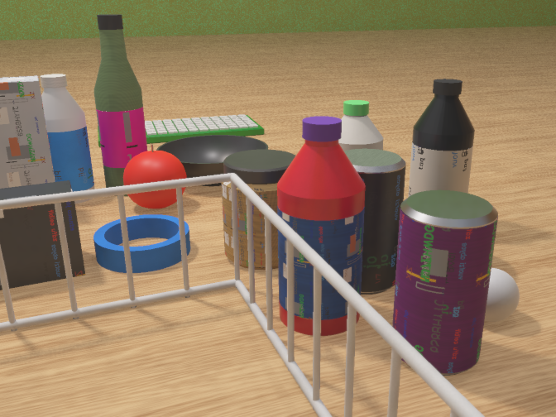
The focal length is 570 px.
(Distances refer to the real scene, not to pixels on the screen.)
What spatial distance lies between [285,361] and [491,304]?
171 millimetres

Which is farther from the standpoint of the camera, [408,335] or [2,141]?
[2,141]

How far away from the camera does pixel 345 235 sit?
0.435 m

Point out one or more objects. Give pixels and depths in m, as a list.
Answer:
- bottle (442, 142): 0.600 m

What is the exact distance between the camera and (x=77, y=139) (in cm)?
73.8

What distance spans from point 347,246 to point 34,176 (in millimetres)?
425

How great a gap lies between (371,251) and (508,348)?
5.34 inches

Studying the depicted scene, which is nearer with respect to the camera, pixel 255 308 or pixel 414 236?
pixel 414 236

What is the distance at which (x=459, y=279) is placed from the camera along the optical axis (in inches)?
14.90

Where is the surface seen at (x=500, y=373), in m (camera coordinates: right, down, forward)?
(0.162, 0.120, 0.412)

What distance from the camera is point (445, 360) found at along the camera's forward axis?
15.80 inches

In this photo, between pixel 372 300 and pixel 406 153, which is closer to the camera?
pixel 372 300

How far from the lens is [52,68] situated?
6.766 feet

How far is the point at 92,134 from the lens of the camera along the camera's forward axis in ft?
3.675

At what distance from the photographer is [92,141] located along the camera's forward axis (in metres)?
1.071

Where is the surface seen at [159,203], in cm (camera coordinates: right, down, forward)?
(-14.6, -0.6, 71.3)

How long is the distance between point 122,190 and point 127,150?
1.010 feet

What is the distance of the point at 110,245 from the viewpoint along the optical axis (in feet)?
1.891
